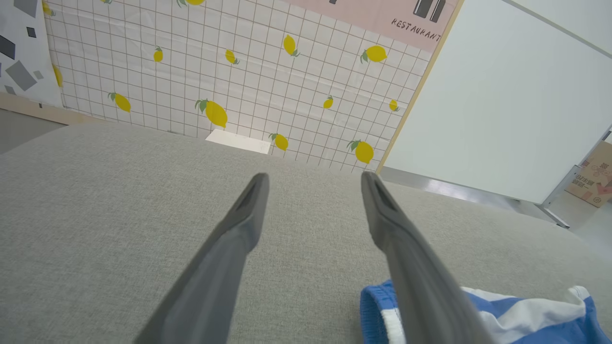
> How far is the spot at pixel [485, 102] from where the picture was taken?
101.8 centimeters.
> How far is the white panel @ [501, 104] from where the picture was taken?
102.3 centimeters.
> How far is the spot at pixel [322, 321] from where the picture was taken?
18.6 centimeters.
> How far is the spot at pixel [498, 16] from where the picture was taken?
84.6 centimeters.
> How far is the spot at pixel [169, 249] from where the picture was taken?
20.6 centimeters.
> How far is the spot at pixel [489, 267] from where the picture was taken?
29.6 centimeters.
